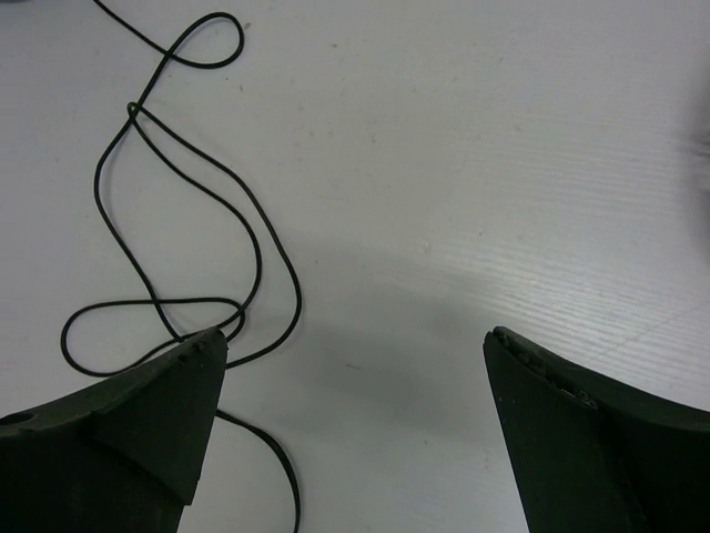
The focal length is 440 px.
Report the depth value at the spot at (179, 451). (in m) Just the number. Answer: 0.108
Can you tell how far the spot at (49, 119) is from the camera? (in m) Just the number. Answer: 0.344
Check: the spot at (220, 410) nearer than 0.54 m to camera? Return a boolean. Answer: True
